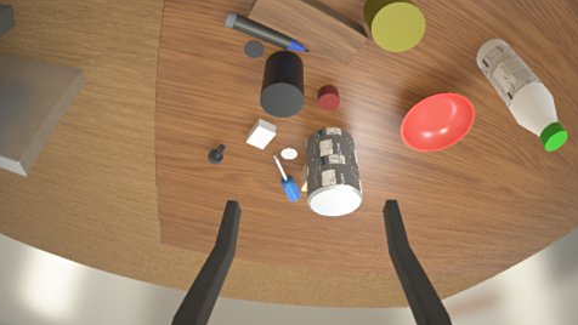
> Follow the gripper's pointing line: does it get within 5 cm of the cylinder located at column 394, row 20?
no
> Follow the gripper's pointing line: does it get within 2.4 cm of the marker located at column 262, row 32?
no
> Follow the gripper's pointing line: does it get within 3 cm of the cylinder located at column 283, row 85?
no
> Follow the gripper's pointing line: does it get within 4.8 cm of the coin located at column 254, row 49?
no
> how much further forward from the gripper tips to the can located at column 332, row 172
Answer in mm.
around 164 mm
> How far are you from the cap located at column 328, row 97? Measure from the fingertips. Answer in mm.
around 256 mm
